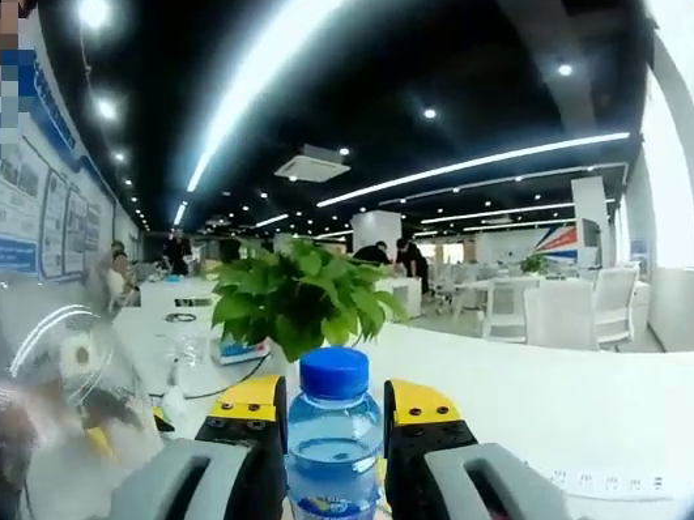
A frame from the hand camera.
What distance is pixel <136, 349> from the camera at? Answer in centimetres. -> Maybe 62.8 centimetres.
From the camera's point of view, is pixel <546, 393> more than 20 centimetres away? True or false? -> true
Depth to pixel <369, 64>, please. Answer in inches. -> 82.8 inches, roughly.
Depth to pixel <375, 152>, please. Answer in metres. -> 3.651 metres.
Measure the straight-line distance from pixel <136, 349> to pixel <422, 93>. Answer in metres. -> Estimated: 3.077 metres.
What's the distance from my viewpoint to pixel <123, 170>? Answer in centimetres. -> That's 346.4 centimetres.
